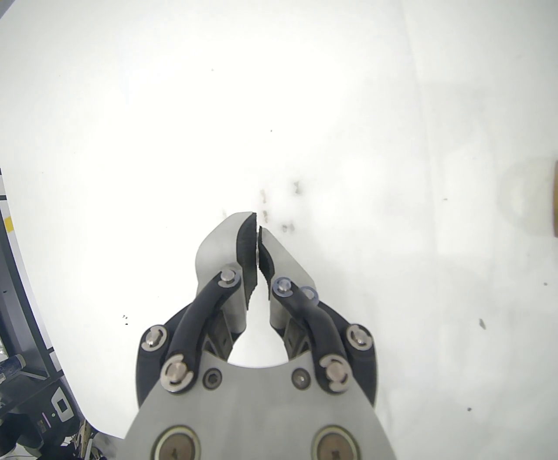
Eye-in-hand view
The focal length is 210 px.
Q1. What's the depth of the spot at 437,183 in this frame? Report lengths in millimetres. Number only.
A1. 119

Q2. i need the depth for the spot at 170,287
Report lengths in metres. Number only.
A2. 0.186

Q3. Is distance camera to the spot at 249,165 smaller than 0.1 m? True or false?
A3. false

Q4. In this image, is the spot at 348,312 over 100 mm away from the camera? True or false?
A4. true

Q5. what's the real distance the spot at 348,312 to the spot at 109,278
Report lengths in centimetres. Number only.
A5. 22.6

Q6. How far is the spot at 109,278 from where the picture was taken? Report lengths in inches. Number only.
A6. 8.1

